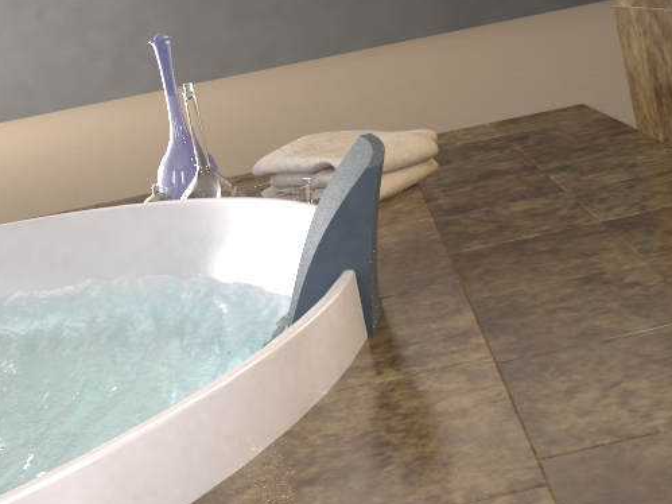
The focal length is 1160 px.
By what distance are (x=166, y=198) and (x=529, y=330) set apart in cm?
93

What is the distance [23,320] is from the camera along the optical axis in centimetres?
223

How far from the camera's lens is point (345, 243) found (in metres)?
1.51

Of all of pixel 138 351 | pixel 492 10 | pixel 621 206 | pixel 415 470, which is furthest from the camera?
pixel 492 10

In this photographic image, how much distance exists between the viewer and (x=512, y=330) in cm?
183

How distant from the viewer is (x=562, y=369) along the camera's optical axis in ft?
5.35

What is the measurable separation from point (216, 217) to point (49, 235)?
1.41 feet

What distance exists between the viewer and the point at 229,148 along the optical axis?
4.79 m

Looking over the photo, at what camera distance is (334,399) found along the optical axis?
1.35 metres

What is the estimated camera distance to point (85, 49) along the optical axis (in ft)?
31.2

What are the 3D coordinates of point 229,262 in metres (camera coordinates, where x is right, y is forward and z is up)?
(-0.19, 2.18, -0.01)

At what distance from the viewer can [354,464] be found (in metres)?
1.17

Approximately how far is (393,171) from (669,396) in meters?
1.06

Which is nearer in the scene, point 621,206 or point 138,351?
point 138,351

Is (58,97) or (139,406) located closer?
(139,406)

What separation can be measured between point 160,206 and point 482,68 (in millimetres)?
3811

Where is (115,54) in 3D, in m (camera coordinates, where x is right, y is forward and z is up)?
(-1.81, 9.51, 1.59)

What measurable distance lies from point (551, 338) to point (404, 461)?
0.66m

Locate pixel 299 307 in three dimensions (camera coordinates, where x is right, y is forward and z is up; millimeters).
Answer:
(-45, 1530, -66)

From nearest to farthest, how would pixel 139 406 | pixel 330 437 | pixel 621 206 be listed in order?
pixel 330 437 < pixel 139 406 < pixel 621 206

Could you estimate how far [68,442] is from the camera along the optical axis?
1.52m

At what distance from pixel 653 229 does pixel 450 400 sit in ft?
3.52

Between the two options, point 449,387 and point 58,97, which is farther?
point 58,97
